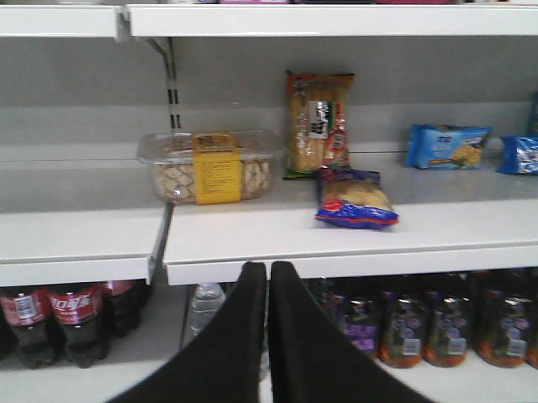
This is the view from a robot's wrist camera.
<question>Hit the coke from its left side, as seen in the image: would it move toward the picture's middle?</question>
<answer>yes</answer>
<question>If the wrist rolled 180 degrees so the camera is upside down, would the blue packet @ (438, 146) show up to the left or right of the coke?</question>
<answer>left</answer>
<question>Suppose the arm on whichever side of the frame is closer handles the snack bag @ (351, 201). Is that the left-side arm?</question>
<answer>no</answer>
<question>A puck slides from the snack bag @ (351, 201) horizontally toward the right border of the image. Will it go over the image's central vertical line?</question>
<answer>no</answer>
